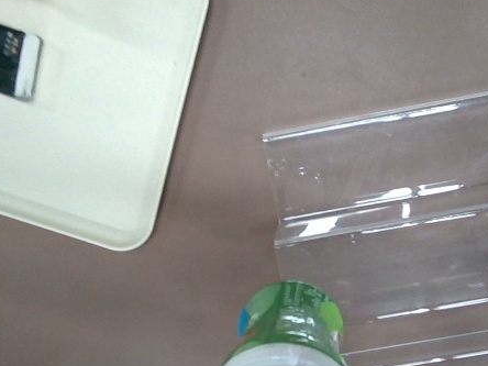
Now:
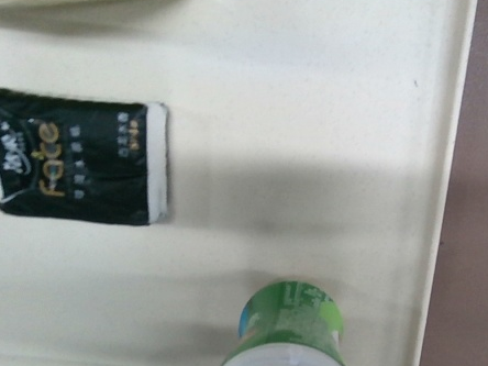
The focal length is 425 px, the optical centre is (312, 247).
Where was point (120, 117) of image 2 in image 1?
[8, 34]
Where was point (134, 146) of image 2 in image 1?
[13, 51]
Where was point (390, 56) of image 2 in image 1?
[164, 46]
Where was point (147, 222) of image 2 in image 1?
[13, 94]
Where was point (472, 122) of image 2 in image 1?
[202, 91]
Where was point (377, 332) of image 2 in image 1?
[139, 197]
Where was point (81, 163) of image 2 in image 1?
out of view
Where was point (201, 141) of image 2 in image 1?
[58, 63]
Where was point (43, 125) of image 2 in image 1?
out of view
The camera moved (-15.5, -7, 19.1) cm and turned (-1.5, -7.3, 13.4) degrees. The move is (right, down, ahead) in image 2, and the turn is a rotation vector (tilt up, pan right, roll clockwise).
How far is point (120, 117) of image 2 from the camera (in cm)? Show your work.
Same point in image 1: (8, 34)
Lens distortion: small
Corrected for the turn = (8, 34) rotated by (1.5, 7.3, -13.4) degrees = (42, 104)
Parallax in x = 42 − 120 = -78 px
Pixels from centre = 42 − 312 = -270 px
Depth = (focal length × move right − pixels from centre × move ahead) ÷ parallax = (425 × (-15.5) − (-270) × 19.1) ÷ (-78) = (-6587.5 − (-5157)) ÷ (-78) = -1430.5 ÷ (-78) = 18.3 cm
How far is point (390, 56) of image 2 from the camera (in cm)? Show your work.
Same point in image 1: (164, 46)
Lens distortion: small
Corrected for the turn = (164, 46) rotated by (1.5, 7.3, -13.4) degrees = (179, 74)
Parallax in x = 179 − 390 = -211 px
Pixels from centre = 179 − 312 = -133 px
Depth = (focal length × move right − pixels from centre × move ahead) ÷ parallax = (425 × (-15.5) − (-133) × 19.1) ÷ (-211) = (-6587.5 − (-2540.3)) ÷ (-211) = -4047.2 ÷ (-211) = 19.2 cm
